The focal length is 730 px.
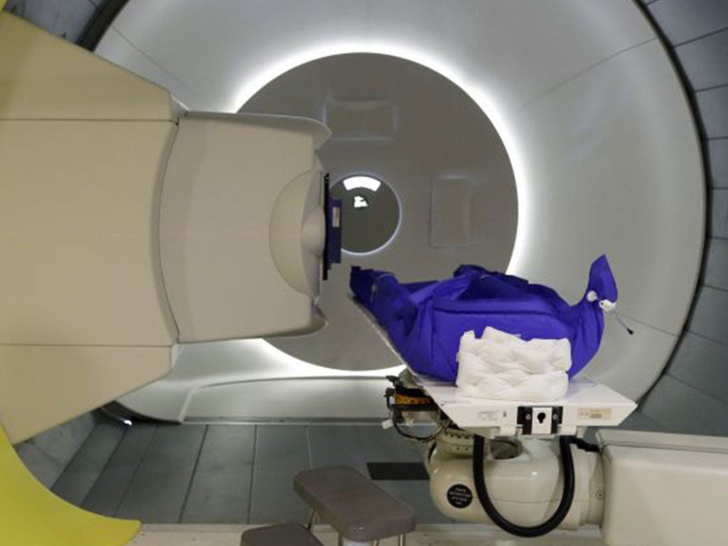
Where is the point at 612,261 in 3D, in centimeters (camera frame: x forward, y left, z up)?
(397, -128, 5)

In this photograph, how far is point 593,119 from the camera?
389cm

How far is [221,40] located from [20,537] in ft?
7.76

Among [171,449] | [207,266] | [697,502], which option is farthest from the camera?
[171,449]

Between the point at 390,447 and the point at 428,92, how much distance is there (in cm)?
180

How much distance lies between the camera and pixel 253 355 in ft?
12.7

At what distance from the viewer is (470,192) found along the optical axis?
3881mm

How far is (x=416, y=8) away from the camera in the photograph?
371cm

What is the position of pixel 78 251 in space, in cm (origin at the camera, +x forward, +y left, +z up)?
(238, 96, 7)

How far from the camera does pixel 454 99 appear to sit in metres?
3.84

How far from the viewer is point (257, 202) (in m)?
2.66

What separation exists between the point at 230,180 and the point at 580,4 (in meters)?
2.16

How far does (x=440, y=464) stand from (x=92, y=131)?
154 cm

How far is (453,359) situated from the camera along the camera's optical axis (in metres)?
1.83

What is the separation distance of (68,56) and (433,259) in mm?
2091

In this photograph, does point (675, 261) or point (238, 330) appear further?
point (675, 261)

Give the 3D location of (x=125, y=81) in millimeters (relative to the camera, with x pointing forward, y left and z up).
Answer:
(2427, 803, 642)

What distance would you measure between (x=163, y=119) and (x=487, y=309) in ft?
4.28

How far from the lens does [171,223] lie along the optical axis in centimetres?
258

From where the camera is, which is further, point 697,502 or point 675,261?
point 675,261

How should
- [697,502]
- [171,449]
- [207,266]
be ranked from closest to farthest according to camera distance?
[697,502] → [207,266] → [171,449]

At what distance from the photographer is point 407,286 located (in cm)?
257

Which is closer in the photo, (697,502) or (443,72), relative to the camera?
(697,502)
